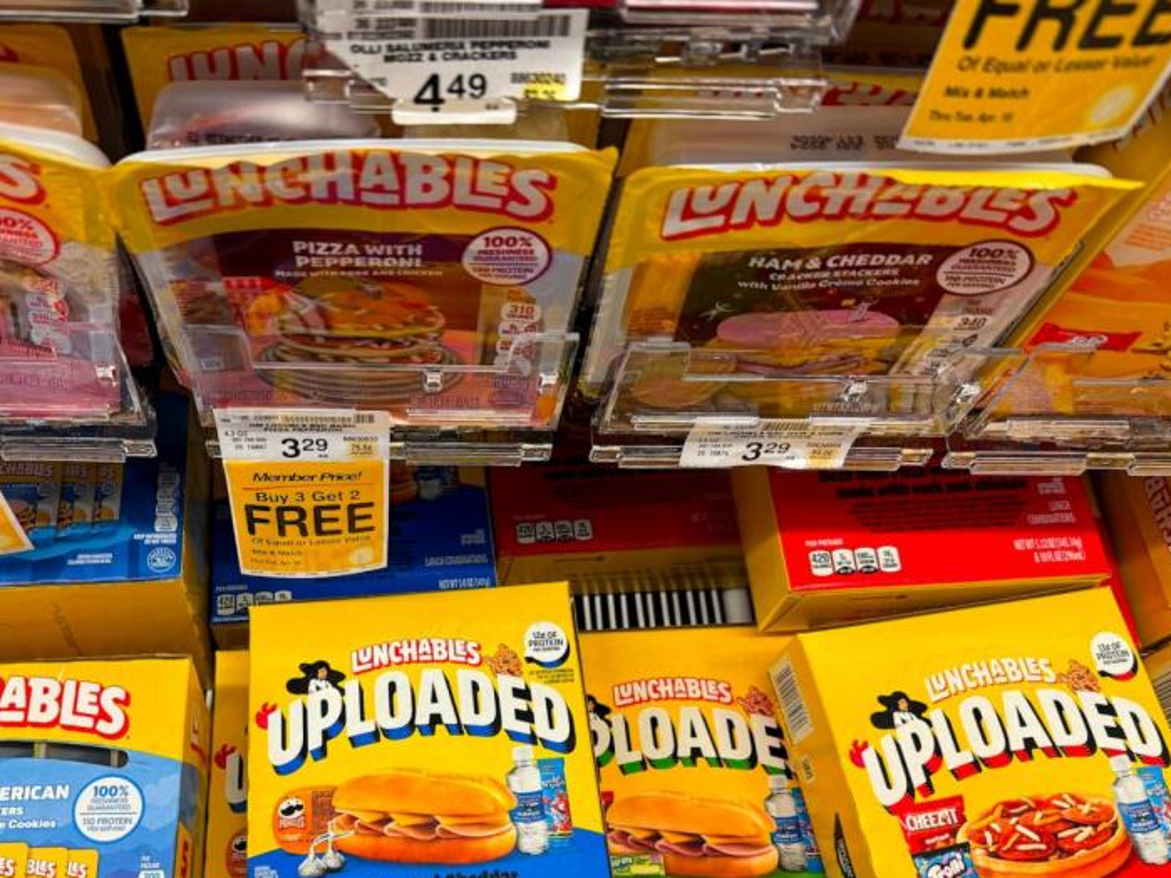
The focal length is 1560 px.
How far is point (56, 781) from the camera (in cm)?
63.6
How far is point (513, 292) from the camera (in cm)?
54.9
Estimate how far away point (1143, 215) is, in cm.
53.1
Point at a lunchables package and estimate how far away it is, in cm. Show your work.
Location: (830, 265)
Edge pixels: (598, 310), (1126, 185)
Size in pixels = sqrt((1126 - 598)**2 + (310 - 185)**2) = 543 px
Real size ~ 18.9 cm
Distance = focal length * real size / size in pixels = 1560 * 18.9 / 543 = 54.3 cm
